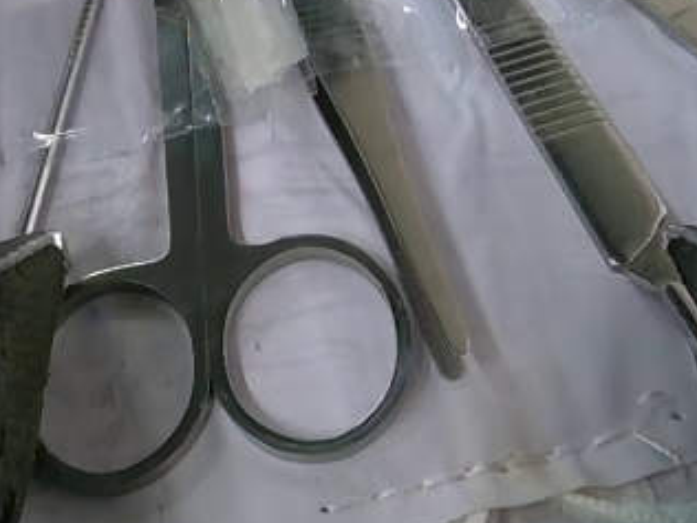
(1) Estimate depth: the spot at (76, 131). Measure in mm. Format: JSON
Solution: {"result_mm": 113}
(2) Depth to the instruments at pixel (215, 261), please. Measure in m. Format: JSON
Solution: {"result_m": 0.103}
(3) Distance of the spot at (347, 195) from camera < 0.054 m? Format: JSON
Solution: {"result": false}
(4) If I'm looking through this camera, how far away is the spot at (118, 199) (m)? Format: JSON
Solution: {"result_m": 0.108}
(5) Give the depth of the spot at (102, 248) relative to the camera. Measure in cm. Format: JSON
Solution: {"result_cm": 10.5}
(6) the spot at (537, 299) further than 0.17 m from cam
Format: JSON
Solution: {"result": false}
